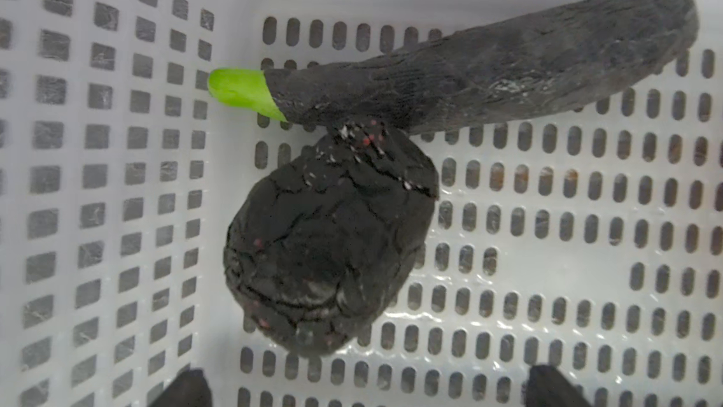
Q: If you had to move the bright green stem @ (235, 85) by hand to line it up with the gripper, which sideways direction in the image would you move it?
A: right
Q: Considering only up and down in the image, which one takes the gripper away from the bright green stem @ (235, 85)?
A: down
